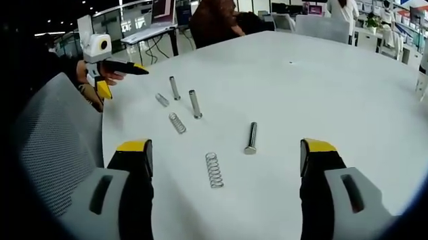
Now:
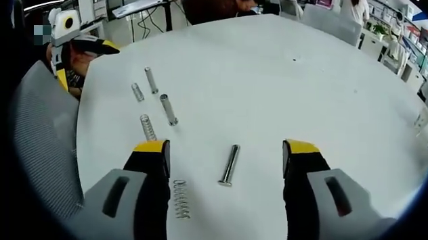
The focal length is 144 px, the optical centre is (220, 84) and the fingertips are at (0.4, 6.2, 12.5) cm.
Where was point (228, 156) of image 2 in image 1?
[249, 131]
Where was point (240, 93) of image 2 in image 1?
[250, 91]
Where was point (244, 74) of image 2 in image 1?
[252, 79]
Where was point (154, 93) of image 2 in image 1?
[176, 99]
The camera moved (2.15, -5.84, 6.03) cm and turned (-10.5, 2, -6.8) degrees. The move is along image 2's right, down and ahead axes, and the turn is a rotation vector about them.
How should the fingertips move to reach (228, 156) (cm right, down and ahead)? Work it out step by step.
In image 1: (249, 131)
Lens distortion: too large to triangulate
Depth ≈ 17.9 cm
Right of the camera ≈ 1.1 cm
Down from the camera ≈ 9.9 cm
From the fingertips = (right, down, depth) - fingertips = (1.1, 9.9, 17.9) - (0.4, 6.2, 12.5) = (0.7, 3.7, 5.4) cm
Between the fingers? no
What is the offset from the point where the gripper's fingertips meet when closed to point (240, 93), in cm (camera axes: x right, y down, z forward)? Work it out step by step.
In image 1: (250, 91)
Lens distortion: small
Without the rotation = (250, 91) rotated by (10.5, -2, 6.8) degrees = (245, 68)
Parallax in y = 68 - 93 = -25 px
Pixels from centre = 68 - 84 = -16 px
Depth = (focal length × move down - pixels from centre × move ahead) / parallax = (144 × (-5.84) - (-16) × 6.03) / (-25) = (-840.96 - (-96.48)) / (-25) = -744.48 / (-25) = 29.8 cm
Right of the camera = (x - centre x) × depth / focal length = (240 - 220) × 29.8 / 144 = 4.1 cm
Down from the camera = (y - centre y) × depth / focal length = (93 - 84) × 29.8 / 144 = 1.9 cm
From the fingertips = (right, down, depth) - fingertips = (4.1, 1.9, 29.8) - (0.4, 6.2, 12.5) = (3.7, -4.3, 17.3) cm
Between the fingers? no
